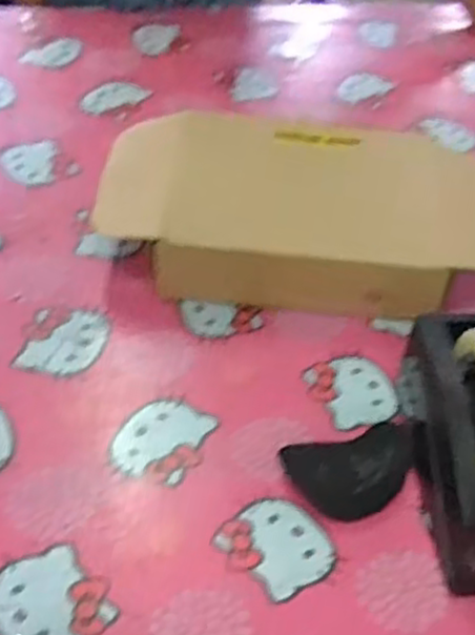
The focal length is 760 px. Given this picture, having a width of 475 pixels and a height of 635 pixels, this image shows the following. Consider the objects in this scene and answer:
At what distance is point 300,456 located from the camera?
22.77 inches

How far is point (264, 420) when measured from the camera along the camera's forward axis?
2.071 ft

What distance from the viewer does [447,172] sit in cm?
74.8

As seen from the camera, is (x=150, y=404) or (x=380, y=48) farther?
(x=380, y=48)

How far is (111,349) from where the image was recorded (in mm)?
683

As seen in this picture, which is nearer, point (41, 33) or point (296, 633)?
point (296, 633)

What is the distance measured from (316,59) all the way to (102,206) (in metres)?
0.52

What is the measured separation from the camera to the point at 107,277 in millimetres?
748

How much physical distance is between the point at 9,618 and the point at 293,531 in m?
0.21

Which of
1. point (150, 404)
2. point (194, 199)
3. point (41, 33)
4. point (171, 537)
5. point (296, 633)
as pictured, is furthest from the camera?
point (41, 33)

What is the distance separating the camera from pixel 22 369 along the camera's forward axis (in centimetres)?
66.3

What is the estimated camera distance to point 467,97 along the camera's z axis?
1032 millimetres

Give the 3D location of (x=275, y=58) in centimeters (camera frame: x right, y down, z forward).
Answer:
(5.5, -34.9, 108.4)

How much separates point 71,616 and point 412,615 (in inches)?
9.31

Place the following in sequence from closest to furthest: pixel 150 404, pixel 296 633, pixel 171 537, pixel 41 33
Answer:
1. pixel 296 633
2. pixel 171 537
3. pixel 150 404
4. pixel 41 33

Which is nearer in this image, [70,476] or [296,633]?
[296,633]

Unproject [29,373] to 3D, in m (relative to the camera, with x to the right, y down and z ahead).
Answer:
(-0.175, 0.050, 0.662)

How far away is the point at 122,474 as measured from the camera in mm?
593

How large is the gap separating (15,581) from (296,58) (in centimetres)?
81.3

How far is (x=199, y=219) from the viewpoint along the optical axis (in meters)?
0.70

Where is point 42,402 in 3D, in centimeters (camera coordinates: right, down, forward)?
(-16.0, 7.1, 64.1)

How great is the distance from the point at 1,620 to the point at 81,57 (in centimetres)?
75.5

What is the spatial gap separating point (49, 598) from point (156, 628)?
0.08 metres
